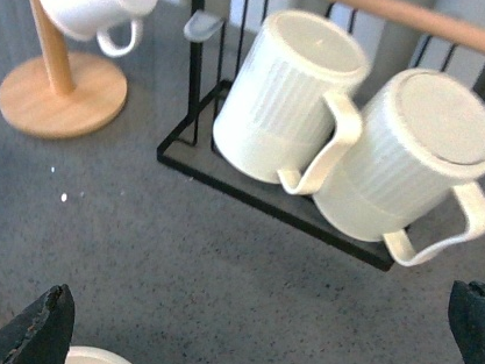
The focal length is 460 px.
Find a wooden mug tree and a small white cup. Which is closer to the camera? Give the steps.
Wooden mug tree: pixel (62, 94), depth ≈ 47.5 cm
Small white cup: pixel (429, 141), depth ≈ 26.0 cm
Depths: 26.0 < 47.5
Closer to the camera: small white cup
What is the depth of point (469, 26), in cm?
28.3
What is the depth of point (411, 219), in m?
0.302
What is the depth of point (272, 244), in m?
0.386
